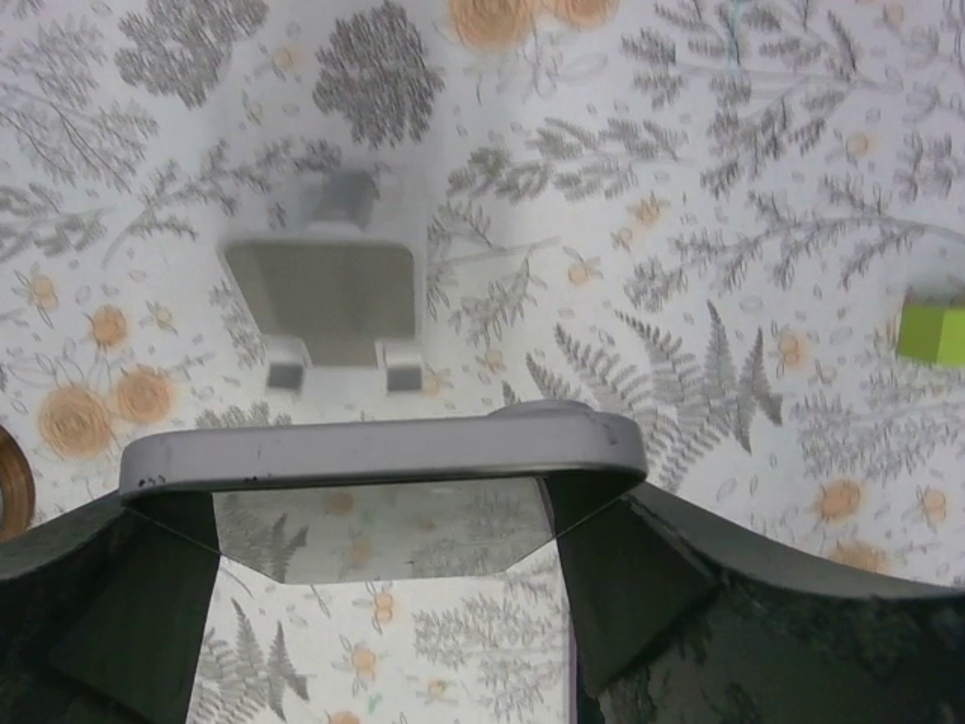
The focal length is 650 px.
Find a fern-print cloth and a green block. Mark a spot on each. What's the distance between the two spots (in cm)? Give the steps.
Fern-print cloth: pixel (726, 169), depth: about 29.7 cm
Green block: pixel (952, 335), depth: about 28.1 cm
Offset across the image: about 11.9 cm
Depth offset = 29.7 - 28.1 = 1.6 cm
Distance = sqrt(offset across the image^2 + depth offset^2) = sqrt(11.9^2 + 1.6^2) = 12.0 cm
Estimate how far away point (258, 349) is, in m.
0.327
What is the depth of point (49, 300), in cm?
32.8
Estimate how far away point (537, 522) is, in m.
0.118
